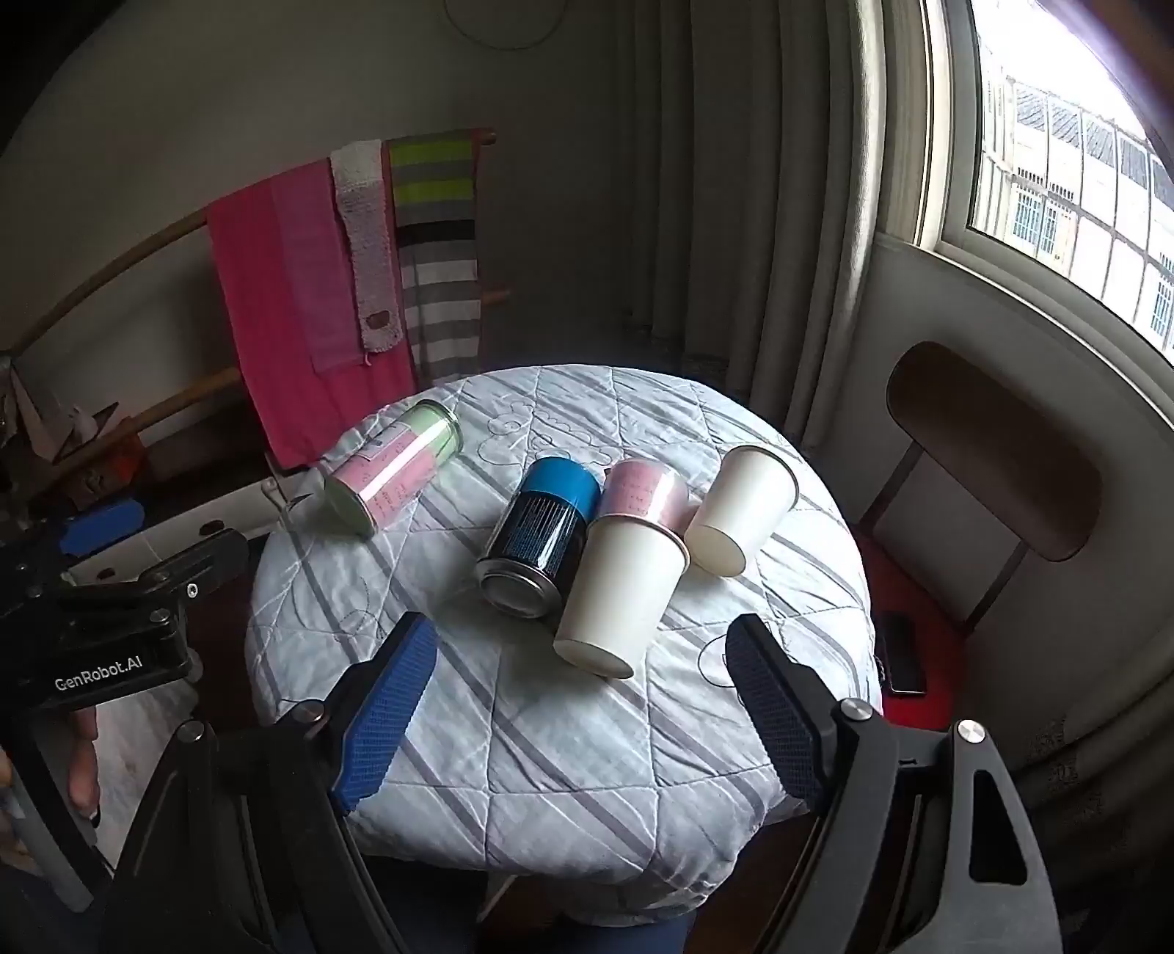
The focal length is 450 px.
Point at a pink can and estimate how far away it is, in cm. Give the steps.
Position in the image: (650, 492)
Endpoints: (604, 485), (688, 502)
Span in the image = √((688 − 604)² + (502 − 485)²) = 86 px
Real span ≈ 6.5 cm
Depth = focal length × real span ÷ span in the image = 450 × 6.5 ÷ 86 = 34.0 cm
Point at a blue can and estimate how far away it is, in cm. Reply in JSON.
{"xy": [527, 568], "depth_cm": 27.7}
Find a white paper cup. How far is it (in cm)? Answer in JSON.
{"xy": [756, 488], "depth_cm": 31.5}
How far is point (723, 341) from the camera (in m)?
1.07
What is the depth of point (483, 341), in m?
1.18
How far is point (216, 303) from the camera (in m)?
0.94
